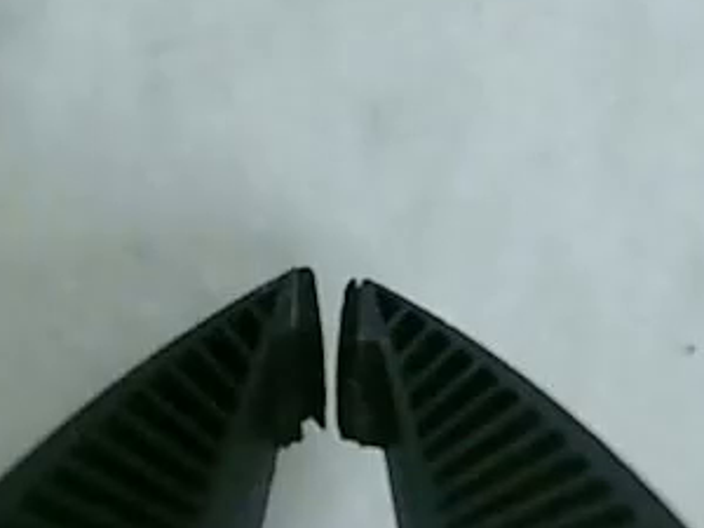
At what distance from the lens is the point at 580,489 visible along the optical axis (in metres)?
0.093

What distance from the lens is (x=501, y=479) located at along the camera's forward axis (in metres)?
0.095

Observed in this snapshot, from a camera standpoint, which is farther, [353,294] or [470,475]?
[353,294]

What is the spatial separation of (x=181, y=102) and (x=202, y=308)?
0.97 inches

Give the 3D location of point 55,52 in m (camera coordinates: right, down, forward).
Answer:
(-0.035, -0.025, 0.127)

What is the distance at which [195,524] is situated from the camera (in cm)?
9.2

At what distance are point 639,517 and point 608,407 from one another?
0.041 meters

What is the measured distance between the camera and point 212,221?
0.127m

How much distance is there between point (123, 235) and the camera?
0.127 m

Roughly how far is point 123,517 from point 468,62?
6.7 cm

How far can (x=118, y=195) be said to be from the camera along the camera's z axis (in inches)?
5.00

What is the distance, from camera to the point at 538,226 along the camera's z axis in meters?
0.129

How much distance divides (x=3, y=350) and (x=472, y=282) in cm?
5.6

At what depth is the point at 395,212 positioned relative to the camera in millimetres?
128

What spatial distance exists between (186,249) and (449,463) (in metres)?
0.046

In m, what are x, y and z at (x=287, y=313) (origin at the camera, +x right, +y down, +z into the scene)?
(-0.007, 0.005, 0.118)

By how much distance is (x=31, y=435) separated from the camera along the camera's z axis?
0.423ft

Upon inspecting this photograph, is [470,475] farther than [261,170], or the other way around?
[261,170]

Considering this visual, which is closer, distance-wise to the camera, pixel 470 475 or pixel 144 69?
pixel 470 475

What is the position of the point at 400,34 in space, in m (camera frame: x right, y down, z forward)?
(0.006, -0.028, 0.127)

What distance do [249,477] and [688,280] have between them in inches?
2.34
